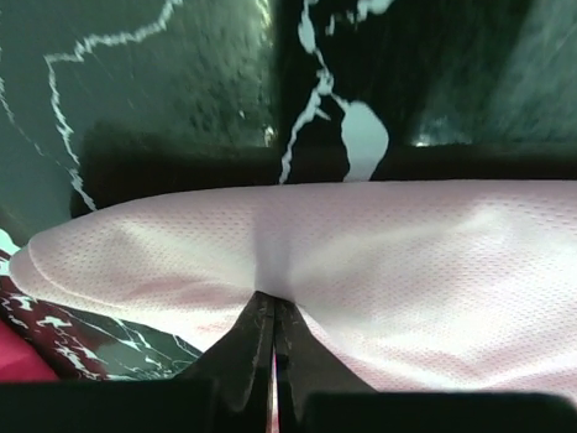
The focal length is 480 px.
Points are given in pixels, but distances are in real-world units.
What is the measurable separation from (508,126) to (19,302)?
19.8cm

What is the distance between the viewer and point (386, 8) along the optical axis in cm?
6.9

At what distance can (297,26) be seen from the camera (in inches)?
2.93

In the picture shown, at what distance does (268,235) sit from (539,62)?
60 millimetres

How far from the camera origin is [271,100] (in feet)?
0.285

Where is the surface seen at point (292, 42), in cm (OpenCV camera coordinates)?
(0.1, -2.7, 7.7)

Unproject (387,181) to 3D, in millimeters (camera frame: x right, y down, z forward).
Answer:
(20, -7, 98)

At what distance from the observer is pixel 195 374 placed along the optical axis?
3.30 inches

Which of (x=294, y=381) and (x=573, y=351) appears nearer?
(x=294, y=381)

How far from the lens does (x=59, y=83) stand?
9.3 centimetres

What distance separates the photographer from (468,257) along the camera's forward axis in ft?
0.328

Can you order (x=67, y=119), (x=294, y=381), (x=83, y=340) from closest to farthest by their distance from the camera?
(x=294, y=381)
(x=67, y=119)
(x=83, y=340)

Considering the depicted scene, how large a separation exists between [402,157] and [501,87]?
0.86 inches

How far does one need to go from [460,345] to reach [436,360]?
0.044 feet

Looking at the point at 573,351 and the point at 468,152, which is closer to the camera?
the point at 468,152

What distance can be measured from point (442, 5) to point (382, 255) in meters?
0.053

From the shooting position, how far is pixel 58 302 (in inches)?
5.59

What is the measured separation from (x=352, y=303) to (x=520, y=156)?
5.4cm

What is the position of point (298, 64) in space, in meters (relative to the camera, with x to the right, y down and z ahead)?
(0.002, -0.025, 0.080)

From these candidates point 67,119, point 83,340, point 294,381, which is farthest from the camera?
point 83,340

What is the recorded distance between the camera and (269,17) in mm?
74

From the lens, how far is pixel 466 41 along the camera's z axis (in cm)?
7.1
